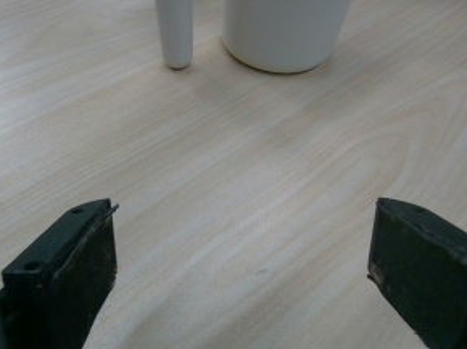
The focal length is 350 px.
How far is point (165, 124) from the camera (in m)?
0.179
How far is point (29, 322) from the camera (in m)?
0.063
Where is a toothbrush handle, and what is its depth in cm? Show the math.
Position in the image: (181, 28)
Edges: (160, 34), (192, 34)
Span in the image = 192 - 160 = 32 px
Actual span ≈ 1.8 cm
Distance = focal length × actual span / span in the image = 350 × 1.8 / 32 = 19.7 cm
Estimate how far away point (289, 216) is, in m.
0.150
